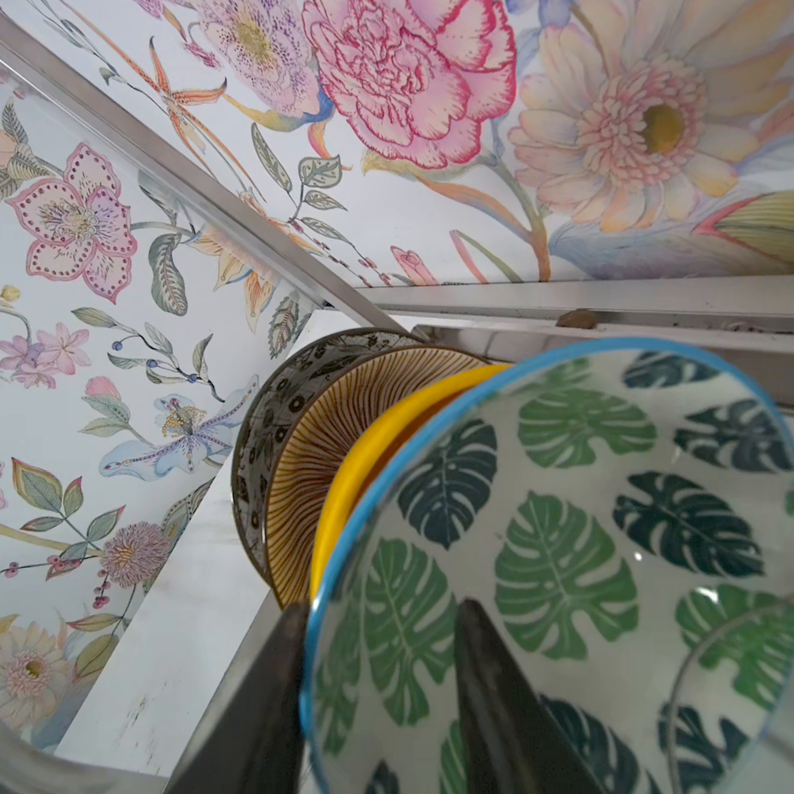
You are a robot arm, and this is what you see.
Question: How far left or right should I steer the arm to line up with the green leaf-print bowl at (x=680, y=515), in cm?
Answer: 8.2 centimeters to the right.

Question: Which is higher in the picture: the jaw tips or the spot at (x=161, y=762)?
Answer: In the picture, the jaw tips appear higher than the spot at (x=161, y=762).

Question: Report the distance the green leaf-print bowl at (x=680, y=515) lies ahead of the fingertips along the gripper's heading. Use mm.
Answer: 33 millimeters more.

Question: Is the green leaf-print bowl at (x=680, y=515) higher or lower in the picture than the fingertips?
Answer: The green leaf-print bowl at (x=680, y=515) is higher in the picture.

